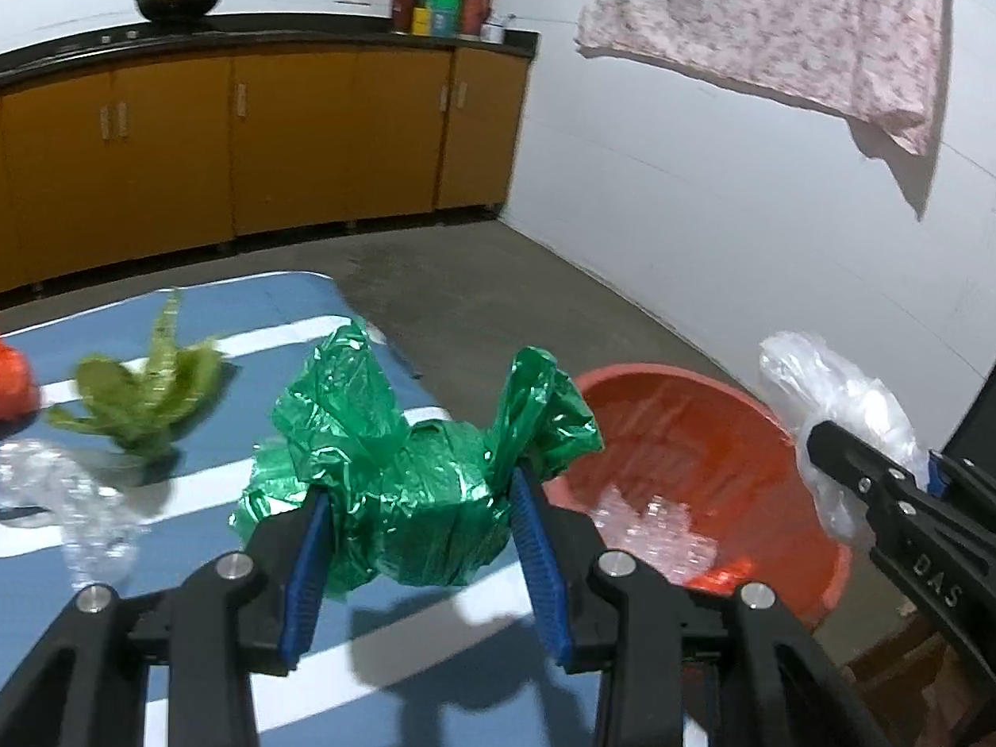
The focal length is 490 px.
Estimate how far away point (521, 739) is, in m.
0.159
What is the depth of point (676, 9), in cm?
107.3
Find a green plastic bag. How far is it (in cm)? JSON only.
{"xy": [418, 494], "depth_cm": 10.4}
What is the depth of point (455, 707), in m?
0.172
